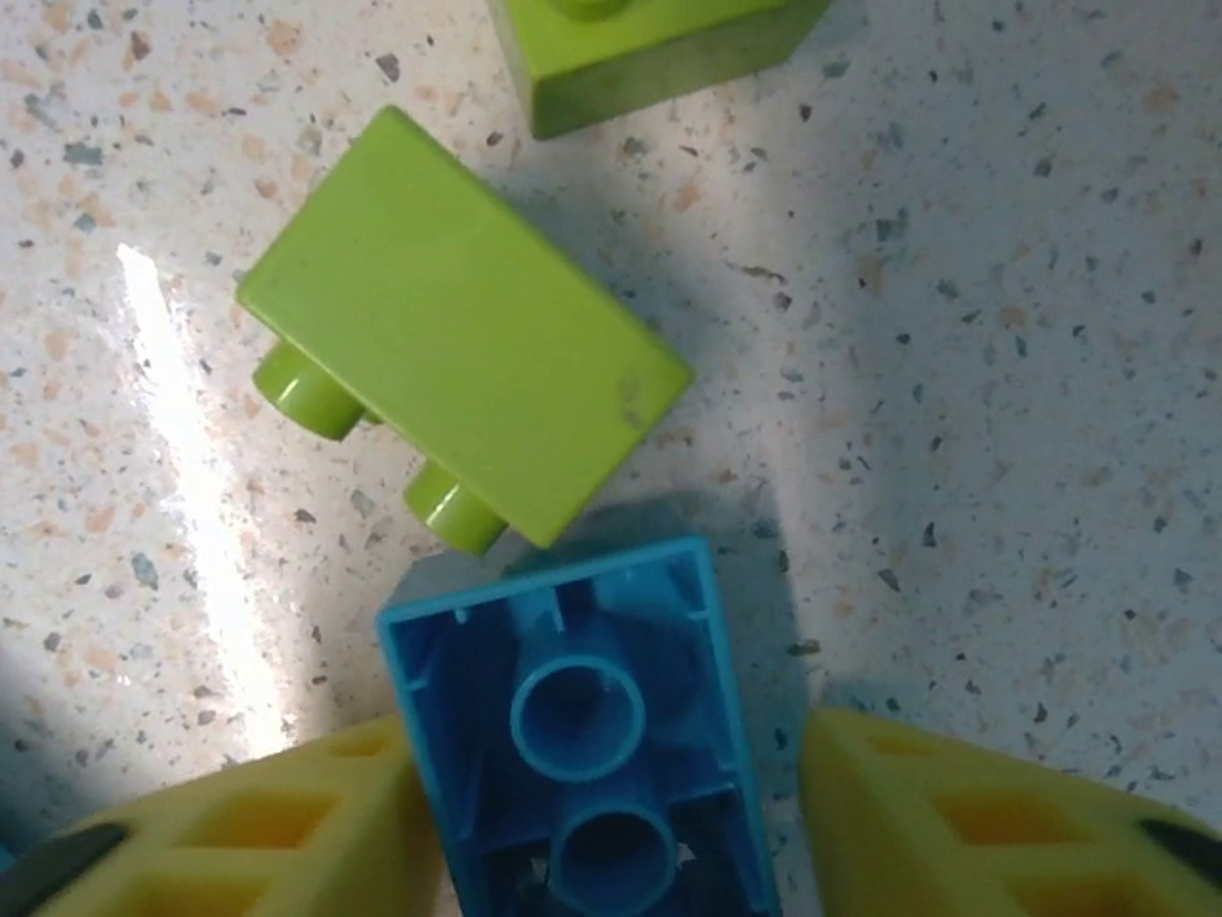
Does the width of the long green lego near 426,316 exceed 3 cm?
no

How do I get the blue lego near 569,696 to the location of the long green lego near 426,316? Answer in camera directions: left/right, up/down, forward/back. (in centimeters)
left 1.0 cm; up 3.6 cm; back 2.3 cm

